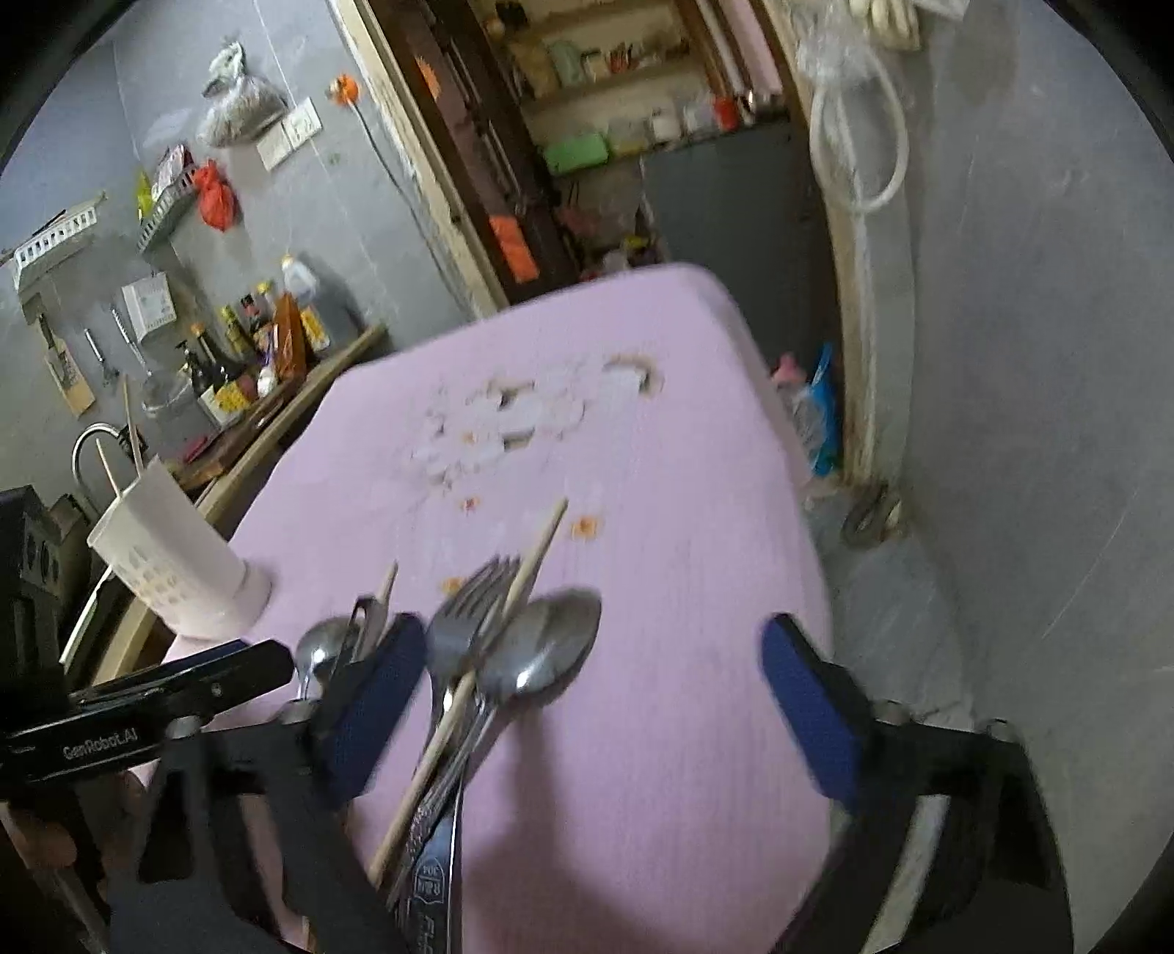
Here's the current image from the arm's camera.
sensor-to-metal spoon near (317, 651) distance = 7 inches.
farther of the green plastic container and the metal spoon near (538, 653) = The green plastic container.
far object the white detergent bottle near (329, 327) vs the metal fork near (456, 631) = The white detergent bottle.
